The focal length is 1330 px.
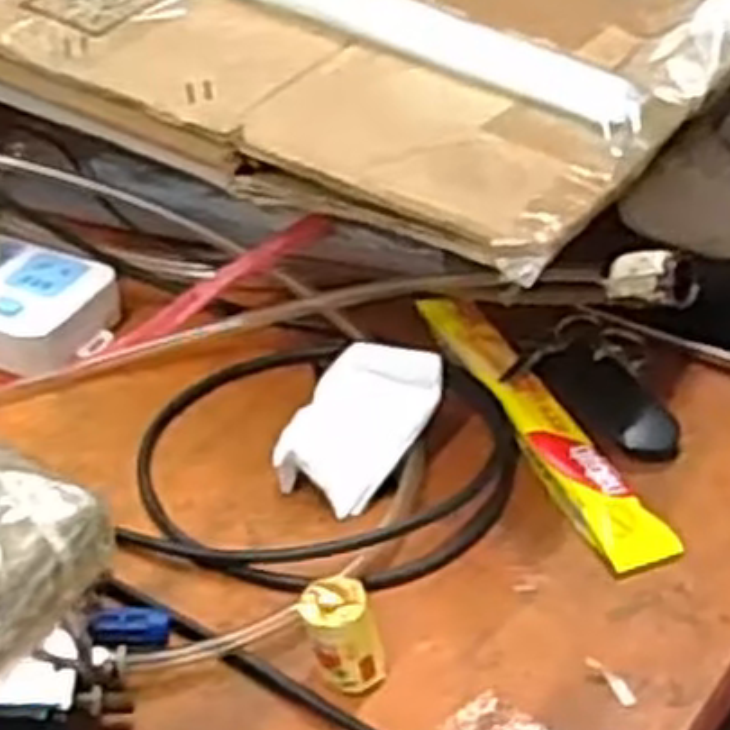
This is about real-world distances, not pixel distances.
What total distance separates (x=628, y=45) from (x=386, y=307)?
0.17 meters

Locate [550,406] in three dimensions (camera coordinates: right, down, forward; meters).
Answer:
(0.085, 0.019, 0.612)

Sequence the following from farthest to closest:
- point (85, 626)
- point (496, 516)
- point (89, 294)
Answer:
point (89, 294), point (496, 516), point (85, 626)

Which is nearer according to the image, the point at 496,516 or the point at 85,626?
the point at 85,626

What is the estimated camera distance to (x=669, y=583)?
0.54m

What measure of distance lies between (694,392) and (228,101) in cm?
25.8

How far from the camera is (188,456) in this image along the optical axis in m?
0.61

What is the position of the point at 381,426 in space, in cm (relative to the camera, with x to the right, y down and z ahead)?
(0.7, 2.7, 58.5)

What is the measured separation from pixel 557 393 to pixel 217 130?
0.20 meters

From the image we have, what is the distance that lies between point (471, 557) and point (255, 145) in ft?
0.66

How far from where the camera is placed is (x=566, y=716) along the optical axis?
0.49m

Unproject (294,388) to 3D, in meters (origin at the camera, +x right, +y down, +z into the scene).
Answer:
(-0.035, 0.012, 0.661)

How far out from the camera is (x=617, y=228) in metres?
0.74

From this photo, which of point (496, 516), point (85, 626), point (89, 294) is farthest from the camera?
point (89, 294)

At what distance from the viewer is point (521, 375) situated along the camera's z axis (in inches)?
24.85

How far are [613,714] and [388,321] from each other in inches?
9.90

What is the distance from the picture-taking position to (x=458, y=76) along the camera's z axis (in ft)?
2.01

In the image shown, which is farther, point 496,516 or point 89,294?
point 89,294

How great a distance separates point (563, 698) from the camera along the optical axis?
0.49 meters

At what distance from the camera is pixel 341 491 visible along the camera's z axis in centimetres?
57.6

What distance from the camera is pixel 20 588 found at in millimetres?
369

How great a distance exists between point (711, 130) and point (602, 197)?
8.09 inches
